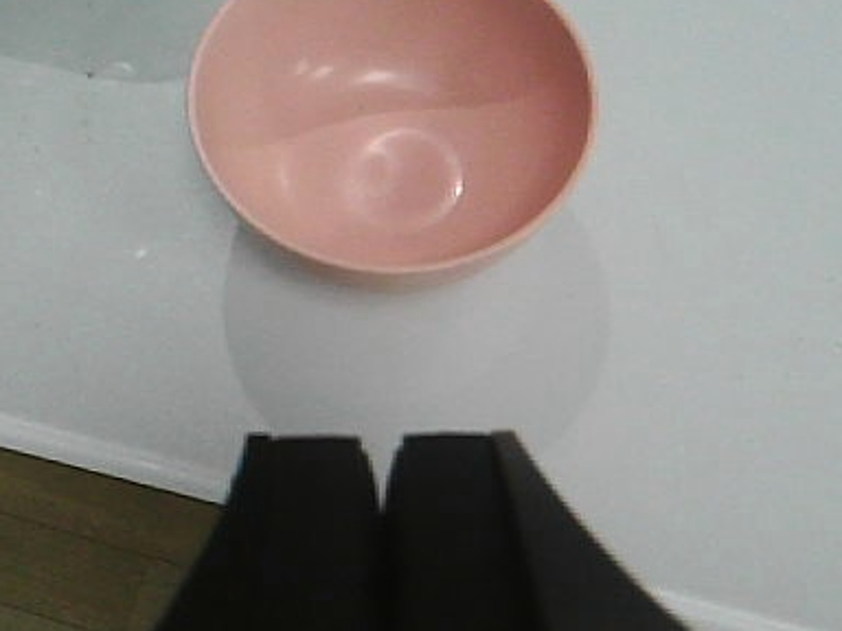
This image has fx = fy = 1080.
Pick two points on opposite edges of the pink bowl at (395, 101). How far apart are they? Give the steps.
Physical size ≈ 13.4 cm
Edges: (189, 106), (595, 106)
Apparent size = 595 - 189 = 406 px
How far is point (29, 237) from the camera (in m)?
0.393
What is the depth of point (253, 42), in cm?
38.1
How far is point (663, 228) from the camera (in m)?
0.399
